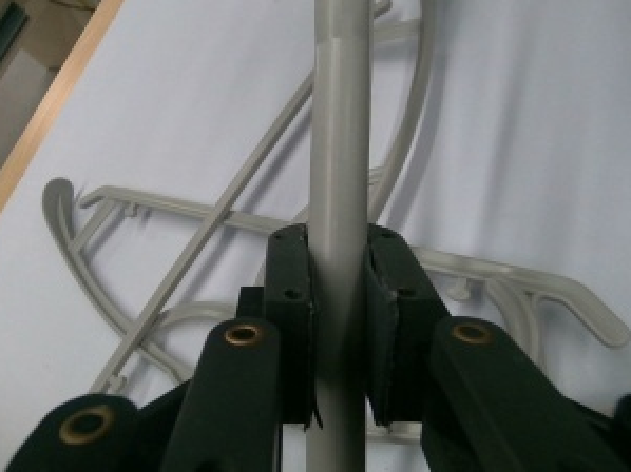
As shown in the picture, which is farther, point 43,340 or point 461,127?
point 43,340

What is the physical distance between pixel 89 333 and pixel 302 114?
0.205 m

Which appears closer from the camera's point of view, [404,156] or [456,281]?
[456,281]

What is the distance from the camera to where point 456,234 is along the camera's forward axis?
0.227 metres

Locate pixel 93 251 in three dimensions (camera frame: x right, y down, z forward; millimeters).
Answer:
(-165, 12, 330)

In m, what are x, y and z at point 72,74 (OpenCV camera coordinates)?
(-0.279, -0.186, 0.507)

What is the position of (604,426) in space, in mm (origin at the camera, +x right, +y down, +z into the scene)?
(38, 25, 63)

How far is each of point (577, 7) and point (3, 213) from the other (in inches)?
18.39

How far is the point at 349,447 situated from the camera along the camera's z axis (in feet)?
0.296

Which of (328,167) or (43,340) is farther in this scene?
(43,340)

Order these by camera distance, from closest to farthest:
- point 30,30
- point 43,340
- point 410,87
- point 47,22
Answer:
point 410,87
point 43,340
point 30,30
point 47,22

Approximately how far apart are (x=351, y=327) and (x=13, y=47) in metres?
1.669

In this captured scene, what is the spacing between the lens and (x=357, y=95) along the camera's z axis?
0.097 m

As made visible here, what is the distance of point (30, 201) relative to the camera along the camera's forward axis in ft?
1.295

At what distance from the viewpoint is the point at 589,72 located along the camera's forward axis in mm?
234

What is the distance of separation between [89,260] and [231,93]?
6.43 inches

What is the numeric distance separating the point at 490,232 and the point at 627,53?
11.1 cm

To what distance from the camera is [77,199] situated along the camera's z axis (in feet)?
1.208

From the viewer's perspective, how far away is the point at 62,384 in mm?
290

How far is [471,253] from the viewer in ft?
0.721

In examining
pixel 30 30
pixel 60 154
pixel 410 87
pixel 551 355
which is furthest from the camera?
pixel 30 30

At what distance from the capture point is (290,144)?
0.972 ft

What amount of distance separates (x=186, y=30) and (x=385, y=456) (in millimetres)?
379
